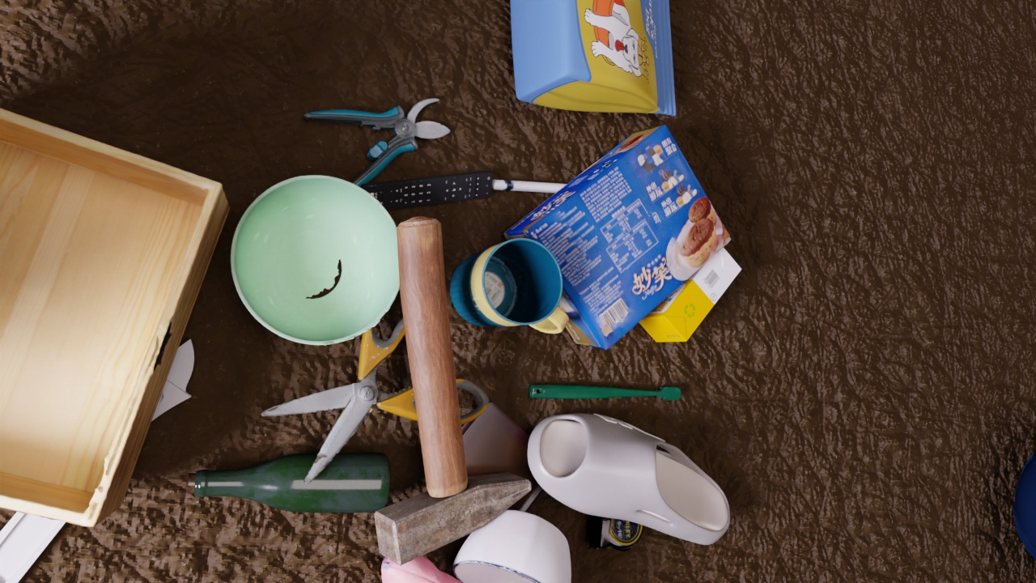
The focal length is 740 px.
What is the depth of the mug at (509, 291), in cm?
74.5
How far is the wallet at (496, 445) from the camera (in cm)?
77.7
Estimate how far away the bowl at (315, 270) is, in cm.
68.4
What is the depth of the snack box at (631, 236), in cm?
81.1
